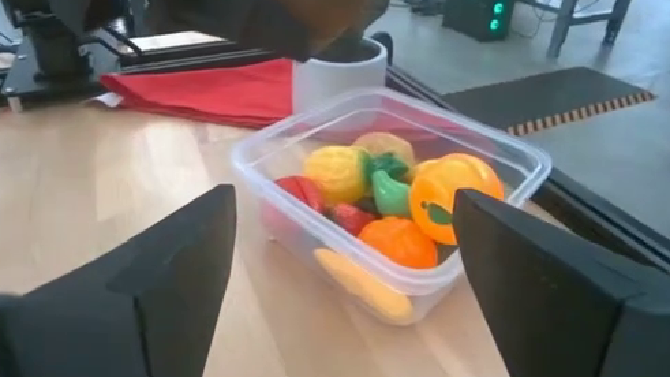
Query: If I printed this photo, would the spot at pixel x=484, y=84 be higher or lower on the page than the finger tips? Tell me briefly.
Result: The spot at pixel x=484, y=84 is higher in the photo.
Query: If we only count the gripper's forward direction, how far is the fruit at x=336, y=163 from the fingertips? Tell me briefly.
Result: 8 inches forward.
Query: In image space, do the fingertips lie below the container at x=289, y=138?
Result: Yes.
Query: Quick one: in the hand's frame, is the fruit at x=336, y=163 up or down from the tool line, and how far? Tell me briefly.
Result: Move 3 inches down.
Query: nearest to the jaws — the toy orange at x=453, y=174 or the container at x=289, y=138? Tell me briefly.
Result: The closer one is the toy orange.
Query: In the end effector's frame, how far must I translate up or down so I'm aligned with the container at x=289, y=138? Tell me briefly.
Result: Shift 3 inches down.
